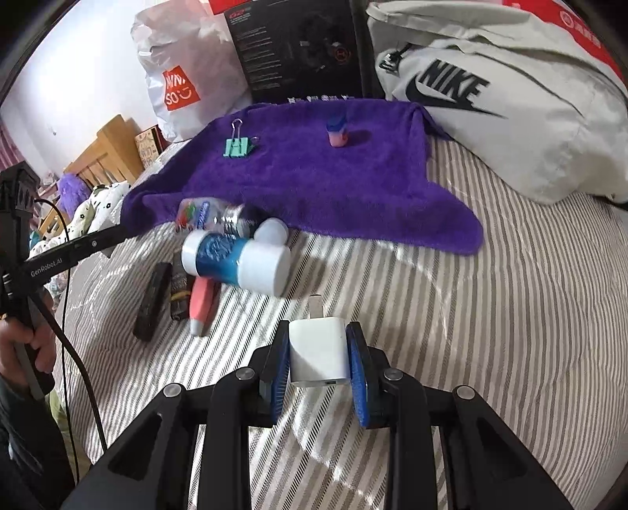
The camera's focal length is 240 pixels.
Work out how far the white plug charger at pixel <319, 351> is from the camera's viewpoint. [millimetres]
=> 95 mm
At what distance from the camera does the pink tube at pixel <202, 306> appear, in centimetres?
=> 16 cm
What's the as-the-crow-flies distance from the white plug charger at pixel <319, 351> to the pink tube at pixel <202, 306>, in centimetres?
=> 11 cm
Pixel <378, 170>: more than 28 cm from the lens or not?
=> Nope
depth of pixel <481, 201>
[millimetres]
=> 183 mm
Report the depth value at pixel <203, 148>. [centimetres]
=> 31 cm
